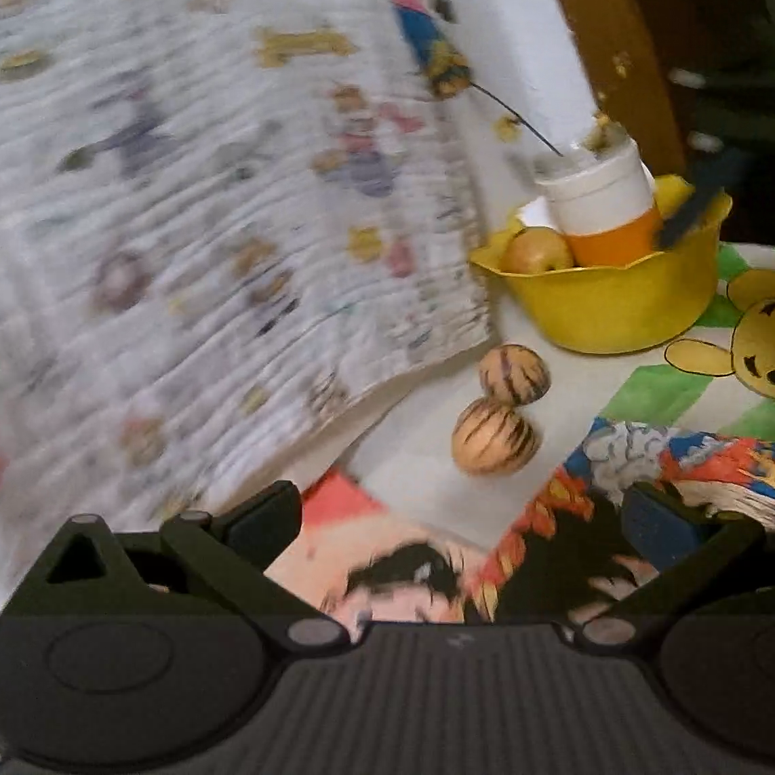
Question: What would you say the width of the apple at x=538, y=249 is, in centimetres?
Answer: 5.2 cm

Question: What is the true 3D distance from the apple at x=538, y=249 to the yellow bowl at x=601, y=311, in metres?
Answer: 0.072 m

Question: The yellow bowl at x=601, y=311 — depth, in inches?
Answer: 13.7 in

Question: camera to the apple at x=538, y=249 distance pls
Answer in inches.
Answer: 14.9 in

